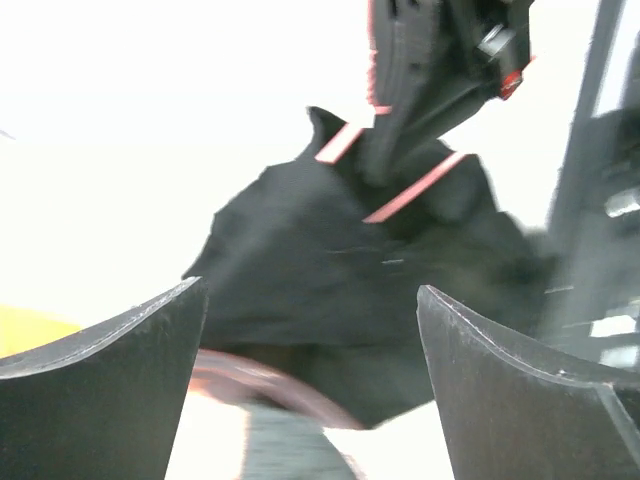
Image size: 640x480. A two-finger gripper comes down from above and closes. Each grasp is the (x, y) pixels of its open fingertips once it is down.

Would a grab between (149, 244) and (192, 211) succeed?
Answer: No

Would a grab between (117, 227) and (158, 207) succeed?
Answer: Yes

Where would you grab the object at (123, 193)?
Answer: [[120, 246], [162, 216]]

